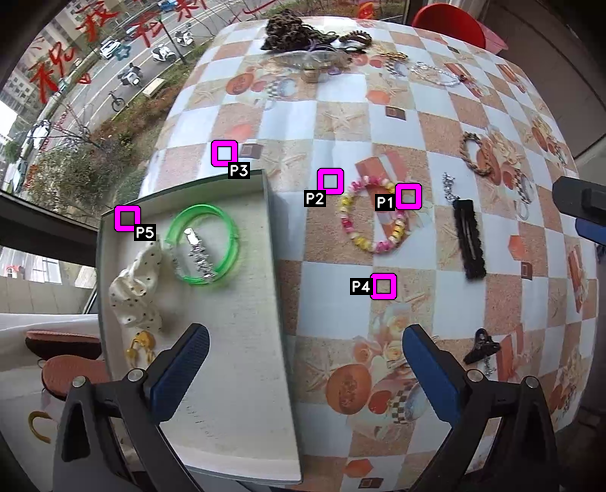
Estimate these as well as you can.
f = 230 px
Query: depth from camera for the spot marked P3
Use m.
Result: about 0.233 metres
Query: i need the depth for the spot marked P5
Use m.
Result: about 0.215 metres
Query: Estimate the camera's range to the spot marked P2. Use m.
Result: about 0.220 metres
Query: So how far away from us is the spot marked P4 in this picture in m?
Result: about 0.200 metres
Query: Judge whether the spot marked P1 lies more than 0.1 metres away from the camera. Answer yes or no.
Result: yes
